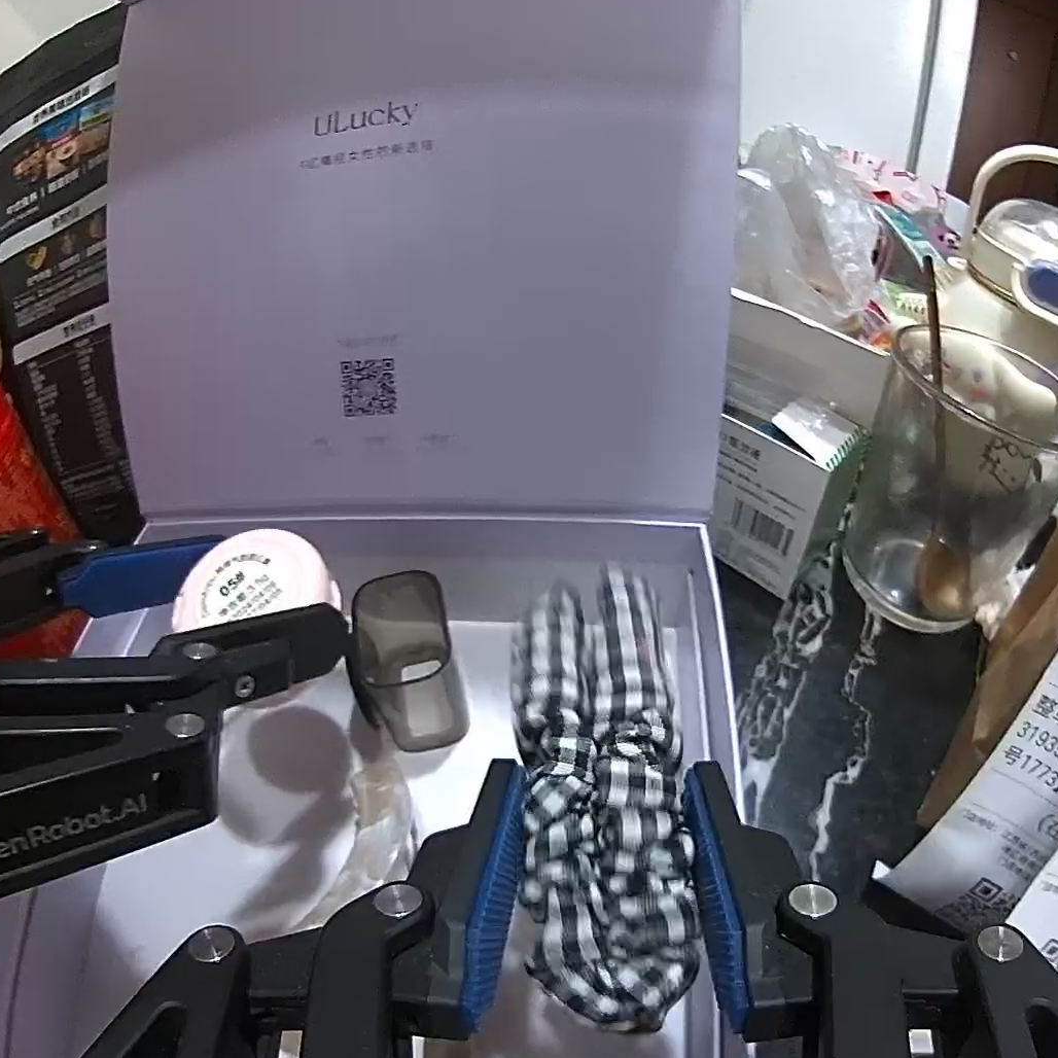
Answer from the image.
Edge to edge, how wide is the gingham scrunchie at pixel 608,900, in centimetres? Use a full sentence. The width across the gingham scrunchie at pixel 608,900 works out to 2.7 cm.
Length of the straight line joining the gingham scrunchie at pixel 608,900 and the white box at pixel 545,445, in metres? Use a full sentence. Taking depth into account, the gingham scrunchie at pixel 608,900 and the white box at pixel 545,445 are 0.139 m apart.
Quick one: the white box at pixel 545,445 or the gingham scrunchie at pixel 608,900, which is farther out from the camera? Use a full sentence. Of the pair the gingham scrunchie at pixel 608,900 and the white box at pixel 545,445, the one farther out is the white box.
